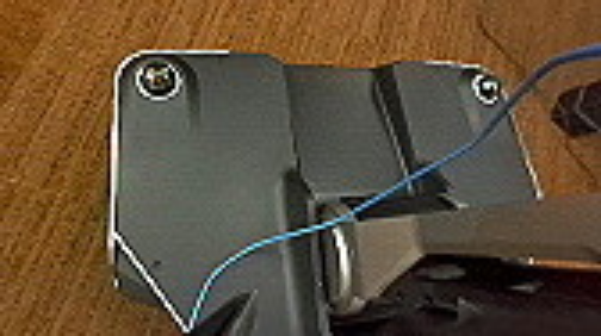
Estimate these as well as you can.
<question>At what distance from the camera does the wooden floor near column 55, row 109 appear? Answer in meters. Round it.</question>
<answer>0.64 m or so.</answer>
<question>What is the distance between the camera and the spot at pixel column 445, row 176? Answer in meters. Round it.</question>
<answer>Somewhere near 0.51 m.</answer>
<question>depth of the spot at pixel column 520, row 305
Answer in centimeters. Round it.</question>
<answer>I'd estimate 21 cm.</answer>
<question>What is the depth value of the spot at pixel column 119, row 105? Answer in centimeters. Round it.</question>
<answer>About 40 cm.</answer>
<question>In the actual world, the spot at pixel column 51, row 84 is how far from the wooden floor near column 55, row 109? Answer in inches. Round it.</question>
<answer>It comes to 2 in.</answer>
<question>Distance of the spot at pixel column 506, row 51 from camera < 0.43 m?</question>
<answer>no</answer>
